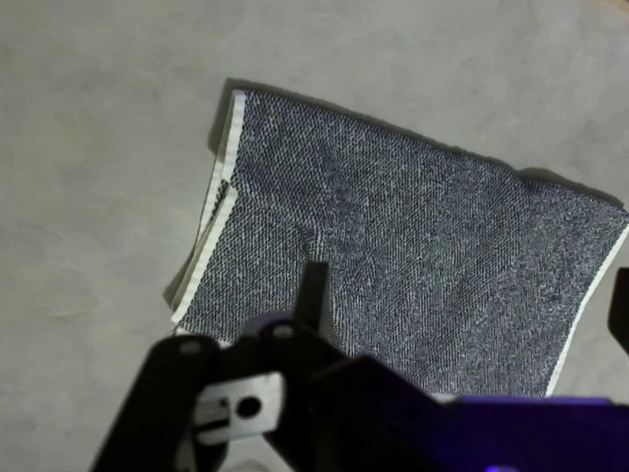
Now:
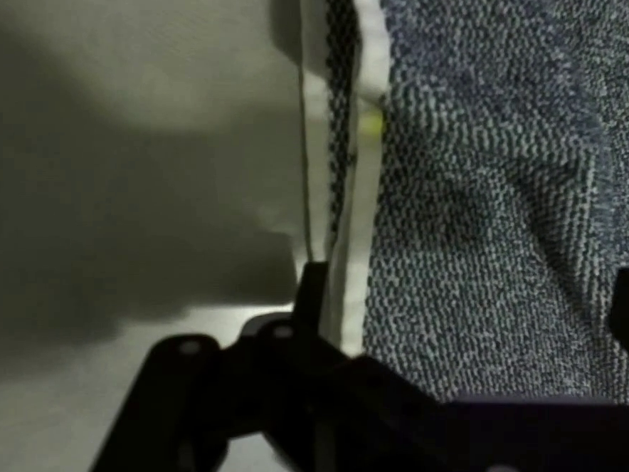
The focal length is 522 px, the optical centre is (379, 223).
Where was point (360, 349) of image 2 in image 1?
[203, 266]
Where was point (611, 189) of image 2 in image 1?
[355, 247]
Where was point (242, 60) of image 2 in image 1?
[195, 149]
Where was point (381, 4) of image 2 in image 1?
[239, 152]
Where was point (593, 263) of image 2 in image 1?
hidden
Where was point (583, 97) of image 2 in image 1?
[330, 205]
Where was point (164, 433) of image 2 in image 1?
on the gripper
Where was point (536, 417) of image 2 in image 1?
on the gripper
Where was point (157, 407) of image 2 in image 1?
on the gripper
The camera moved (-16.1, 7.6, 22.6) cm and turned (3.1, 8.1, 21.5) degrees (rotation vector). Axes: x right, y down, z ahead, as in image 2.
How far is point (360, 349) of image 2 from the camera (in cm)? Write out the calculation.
Match in image 1: (203, 266)
Lens distortion: small
Corrected for the turn = (203, 266) rotated by (-3.1, -8.1, -21.5) degrees = (152, 377)
Shift in x = 152 − 360 = -208 px
Pixels from centre = 152 − 379 = -227 px
Depth = (focal length × move right − pixels from centre × move ahead) ÷ shift = (522 × (-16.1) − (-227) × 22.6) ÷ (-208) = (-8404.2 − (-5130.2)) ÷ (-208) = -3274 ÷ (-208) = 15.7 cm
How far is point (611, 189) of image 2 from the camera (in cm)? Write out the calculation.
Match in image 1: (355, 247)
Lens distortion: small
Corrected for the turn = (355, 247) rotated by (-3.1, -8.1, -21.5) degrees = (298, 297)
Shift in x = 298 − 611 = -313 px
Pixels from centre = 298 − 379 = -81 px
Depth = (focal length × move right − pixels from centre × move ahead) ÷ shift = (522 × (-16.1) − (-81) × 22.6) ÷ (-313) = (-8404.2 − (-1830.6)) ÷ (-313) = -6573.6 ÷ (-313) = 21.0 cm
